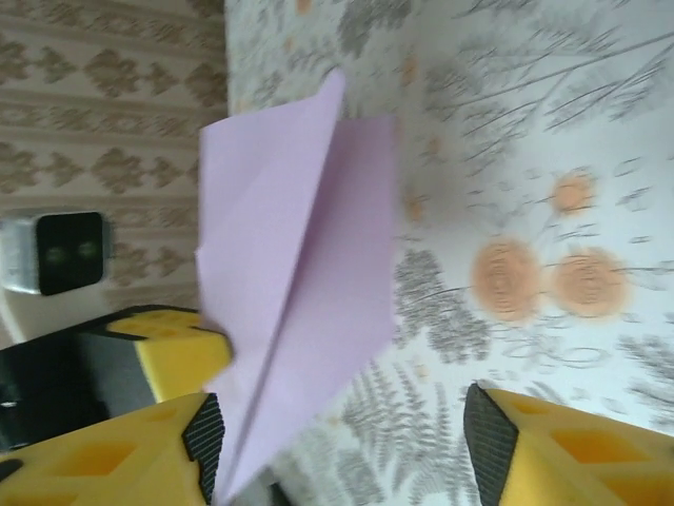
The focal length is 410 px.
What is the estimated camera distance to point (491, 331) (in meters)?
0.214

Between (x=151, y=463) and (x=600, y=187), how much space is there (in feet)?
0.576

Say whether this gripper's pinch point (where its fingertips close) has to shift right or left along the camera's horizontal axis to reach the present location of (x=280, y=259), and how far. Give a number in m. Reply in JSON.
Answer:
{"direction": "left", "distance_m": 0.027}

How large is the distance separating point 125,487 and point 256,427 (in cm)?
14.6

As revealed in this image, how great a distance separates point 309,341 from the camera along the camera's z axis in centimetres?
18.0

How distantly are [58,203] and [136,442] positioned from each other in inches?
24.70

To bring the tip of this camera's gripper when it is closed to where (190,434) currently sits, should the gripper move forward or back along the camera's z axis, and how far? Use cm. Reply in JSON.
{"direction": "back", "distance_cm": 1.8}

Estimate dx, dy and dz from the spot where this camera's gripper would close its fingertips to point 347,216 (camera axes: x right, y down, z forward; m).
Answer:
(0.002, -0.051, 0.083)

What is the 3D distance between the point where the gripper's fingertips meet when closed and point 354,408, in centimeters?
27.1

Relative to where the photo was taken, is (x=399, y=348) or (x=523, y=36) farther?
(x=399, y=348)

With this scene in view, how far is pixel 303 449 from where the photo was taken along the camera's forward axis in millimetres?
450

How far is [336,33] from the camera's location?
330 millimetres

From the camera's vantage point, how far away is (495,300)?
0.692 feet

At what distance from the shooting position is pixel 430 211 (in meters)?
0.249

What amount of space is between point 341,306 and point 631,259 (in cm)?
11.3

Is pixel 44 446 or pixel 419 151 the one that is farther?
pixel 419 151

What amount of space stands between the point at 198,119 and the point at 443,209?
0.535m

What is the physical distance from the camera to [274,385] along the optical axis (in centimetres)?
18.8

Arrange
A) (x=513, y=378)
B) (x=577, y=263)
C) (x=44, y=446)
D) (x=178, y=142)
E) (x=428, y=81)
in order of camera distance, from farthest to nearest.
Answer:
1. (x=178, y=142)
2. (x=428, y=81)
3. (x=513, y=378)
4. (x=577, y=263)
5. (x=44, y=446)

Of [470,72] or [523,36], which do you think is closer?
[523,36]

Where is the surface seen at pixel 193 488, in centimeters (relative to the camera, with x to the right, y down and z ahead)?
(-2.8, 4.5, 7.7)

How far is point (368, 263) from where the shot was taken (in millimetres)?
175

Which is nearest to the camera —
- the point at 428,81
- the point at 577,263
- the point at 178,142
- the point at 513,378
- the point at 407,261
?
the point at 577,263

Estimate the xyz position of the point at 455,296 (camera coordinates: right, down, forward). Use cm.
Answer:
(6.6, 2.5, 23.6)

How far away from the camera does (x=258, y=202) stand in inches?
7.11

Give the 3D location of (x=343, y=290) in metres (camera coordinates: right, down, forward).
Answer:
(0.002, 0.016, 0.176)

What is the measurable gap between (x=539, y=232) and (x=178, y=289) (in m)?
0.596
